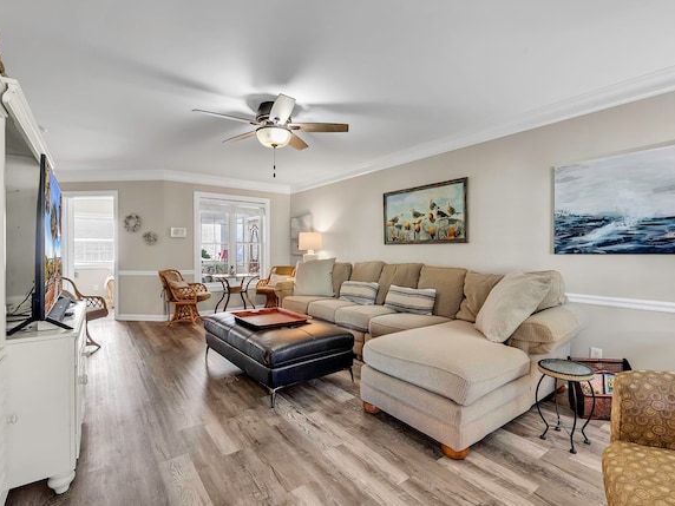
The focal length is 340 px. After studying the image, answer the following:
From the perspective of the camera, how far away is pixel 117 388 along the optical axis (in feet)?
9.64

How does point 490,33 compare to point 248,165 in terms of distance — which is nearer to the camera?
point 490,33

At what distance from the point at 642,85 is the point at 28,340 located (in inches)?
161

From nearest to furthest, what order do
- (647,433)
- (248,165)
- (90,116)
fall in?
(647,433) < (90,116) < (248,165)

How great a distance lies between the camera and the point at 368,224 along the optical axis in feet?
16.4

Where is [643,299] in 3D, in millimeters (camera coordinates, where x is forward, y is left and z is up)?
(2430, -2281, -342)

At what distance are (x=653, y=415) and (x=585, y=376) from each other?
73 centimetres

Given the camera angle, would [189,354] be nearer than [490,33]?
No

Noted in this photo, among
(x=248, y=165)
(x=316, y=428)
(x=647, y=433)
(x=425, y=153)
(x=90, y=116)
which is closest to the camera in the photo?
(x=647, y=433)

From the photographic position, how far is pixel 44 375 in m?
1.70

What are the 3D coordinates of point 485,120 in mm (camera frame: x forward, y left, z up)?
(3266, -1453, 1294)

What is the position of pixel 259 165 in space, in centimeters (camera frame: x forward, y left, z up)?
(515, 116, 131)

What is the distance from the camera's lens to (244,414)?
244 centimetres

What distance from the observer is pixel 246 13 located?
1.84 meters

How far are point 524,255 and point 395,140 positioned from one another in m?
1.89

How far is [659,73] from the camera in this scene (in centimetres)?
229

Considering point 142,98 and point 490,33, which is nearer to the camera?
point 490,33

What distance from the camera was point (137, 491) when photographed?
170 cm

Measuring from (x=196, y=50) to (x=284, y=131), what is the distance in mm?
845

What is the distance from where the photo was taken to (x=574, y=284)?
2.81 meters

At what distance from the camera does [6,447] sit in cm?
157

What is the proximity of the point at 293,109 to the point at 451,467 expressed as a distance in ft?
9.24

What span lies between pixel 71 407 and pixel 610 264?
365 centimetres
